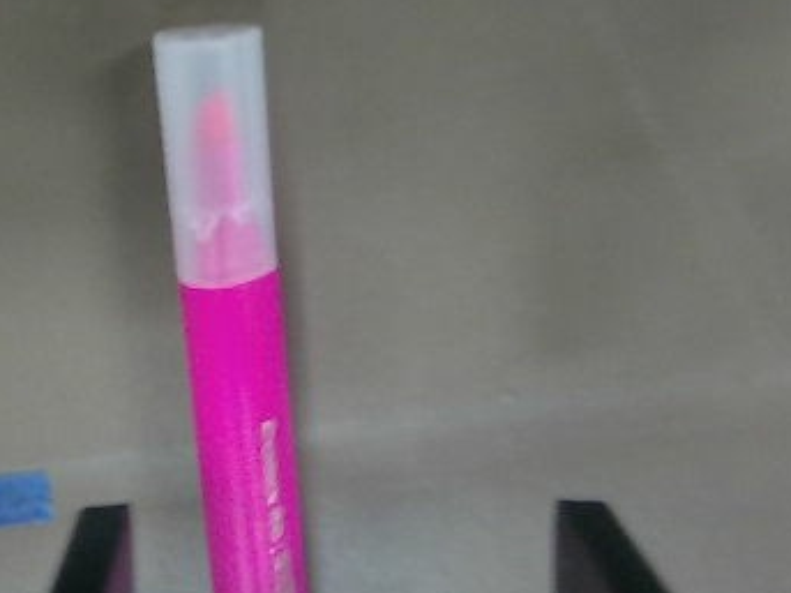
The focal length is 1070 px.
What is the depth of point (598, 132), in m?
0.158
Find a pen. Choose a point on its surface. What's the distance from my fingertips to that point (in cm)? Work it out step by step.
Where the fingertips would meet: pixel (340, 554), depth ~ 16.0 cm
Pen: pixel (247, 490), depth ~ 16.9 cm
Ahead = object depth - fingertip depth = 16.9 - 16.0 = 0.9 cm
Right of the fingertips ~ -1.4 cm
Down from the fingertips ~ -0.7 cm
Total distance = sqrt(ahead**2 + right**2 + down**2) = sqrt(0.9**2 + (-1.4)**2 + (-0.7)**2) = 1.8 cm
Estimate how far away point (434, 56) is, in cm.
15.6
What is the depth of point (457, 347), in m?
0.169
